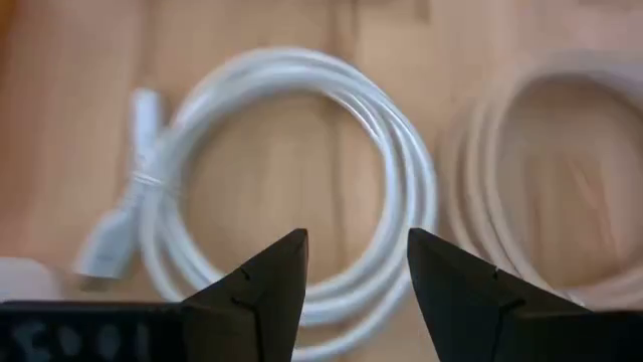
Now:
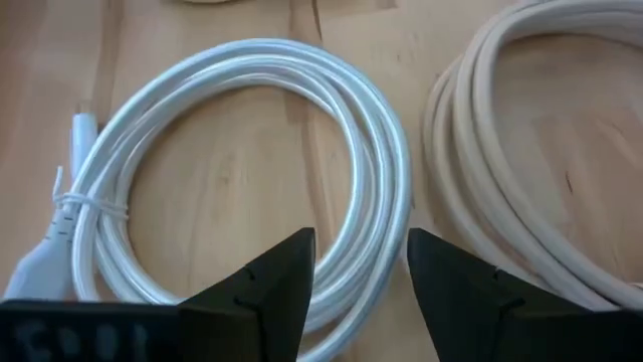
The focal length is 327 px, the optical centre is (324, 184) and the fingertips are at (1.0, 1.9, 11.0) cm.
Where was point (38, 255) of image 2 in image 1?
[112, 225]
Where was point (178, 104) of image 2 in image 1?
[232, 104]
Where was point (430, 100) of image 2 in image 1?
[448, 125]
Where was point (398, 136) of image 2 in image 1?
[425, 160]
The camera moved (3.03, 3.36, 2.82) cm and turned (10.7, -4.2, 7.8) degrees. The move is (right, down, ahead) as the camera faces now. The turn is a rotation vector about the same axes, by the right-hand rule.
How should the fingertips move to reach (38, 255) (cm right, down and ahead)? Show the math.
Match in image 1: (112, 225)
Lens distortion: small
With the camera's turn undone = (112, 225) rotated by (-10.7, 4.2, -7.8) degrees = (147, 313)
Parallax in x = 147 - 38 = 109 px
Pixels from centre = 147 - 324 = -177 px
Depth = (focal length * move right - pixels from centre * move ahead) / parallax = (327 * 3.03 - (-177) * 2.82) / 109 = (990.81 - (-499.14)) / 109 = 1489.95 / 109 = 13.7 cm
Right of the camera: about -12.2 cm
Down from the camera: about 3.0 cm
From the fingertips = (right, down, depth) - fingertips = (-12.2, 3.0, 13.7) - (1.0, 1.9, 11.0) = (-13.2, 1.1, 2.7) cm
Between the fingers? no
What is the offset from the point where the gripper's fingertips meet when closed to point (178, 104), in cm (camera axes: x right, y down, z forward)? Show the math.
Match in image 1: (232, 104)
Lens distortion: small
With the camera's turn undone = (232, 104) rotated by (-10.7, 4.2, -7.8) degrees = (254, 178)
Parallax in x = 254 - 178 = 76 px
Pixels from centre = 254 - 324 = -70 px
Depth = (focal length * move right - pixels from centre * move ahead) / parallax = (327 * 3.03 - (-70) * 2.82) / 76 = (990.81 - (-197.4)) / 76 = 1188.21 / 76 = 15.6 cm
Right of the camera = (x - centre x) * depth / focal length = (178 - 324) * 15.6 / 327 = -7.0 cm
Down from the camera = (y - centre y) * depth / focal length = (104 - 184) * 15.6 / 327 = -3.8 cm
From the fingertips = (right, down, depth) - fingertips = (-7.0, -3.8, 15.6) - (1.0, 1.9, 11.0) = (-8.0, -5.7, 4.6) cm
Between the fingers? no
